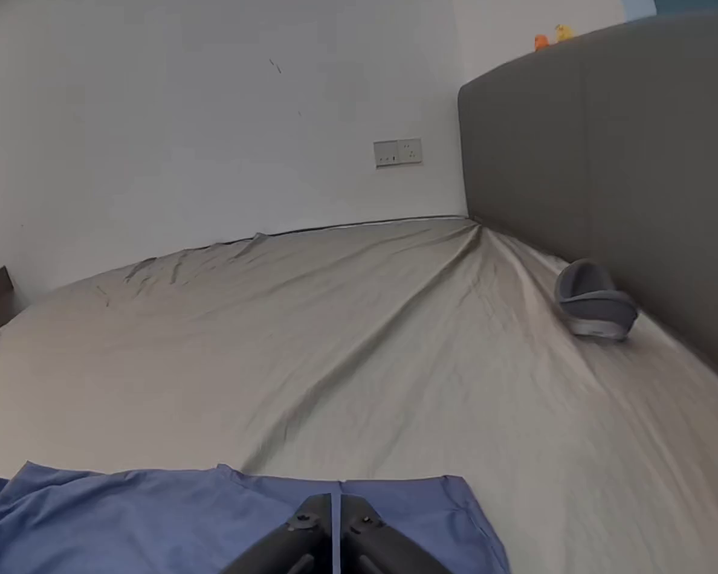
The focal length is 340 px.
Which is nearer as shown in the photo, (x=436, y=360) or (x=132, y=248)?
(x=436, y=360)

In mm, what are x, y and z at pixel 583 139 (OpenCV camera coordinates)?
(421, -298, 534)

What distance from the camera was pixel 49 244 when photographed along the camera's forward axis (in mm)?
1182

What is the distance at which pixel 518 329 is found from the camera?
456 mm

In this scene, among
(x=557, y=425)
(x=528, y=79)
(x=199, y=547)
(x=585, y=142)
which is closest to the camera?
(x=199, y=547)

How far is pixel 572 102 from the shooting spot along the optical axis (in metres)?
0.537

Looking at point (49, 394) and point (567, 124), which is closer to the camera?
point (49, 394)

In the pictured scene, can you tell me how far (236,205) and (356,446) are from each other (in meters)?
1.159

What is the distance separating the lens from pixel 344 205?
128.4 cm

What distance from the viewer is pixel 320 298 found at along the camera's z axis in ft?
2.094

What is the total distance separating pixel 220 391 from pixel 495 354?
352 mm

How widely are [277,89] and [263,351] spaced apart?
1046 millimetres

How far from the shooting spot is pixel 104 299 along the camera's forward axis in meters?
0.880

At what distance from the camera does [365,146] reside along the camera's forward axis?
3.979ft

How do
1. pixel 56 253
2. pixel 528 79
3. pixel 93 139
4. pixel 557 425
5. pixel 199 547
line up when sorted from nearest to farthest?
1. pixel 199 547
2. pixel 557 425
3. pixel 528 79
4. pixel 93 139
5. pixel 56 253

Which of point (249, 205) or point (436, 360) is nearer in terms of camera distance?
point (436, 360)

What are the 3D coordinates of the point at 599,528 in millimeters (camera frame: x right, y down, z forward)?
(190, 169, 173)

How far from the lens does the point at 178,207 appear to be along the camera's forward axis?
1.222 metres

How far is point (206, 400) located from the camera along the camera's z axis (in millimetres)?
378

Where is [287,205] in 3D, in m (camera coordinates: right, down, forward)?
(-0.264, -0.313, 1.265)

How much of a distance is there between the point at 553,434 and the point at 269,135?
1.242m

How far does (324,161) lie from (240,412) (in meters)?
1.057

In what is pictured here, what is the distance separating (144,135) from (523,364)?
1.440 m
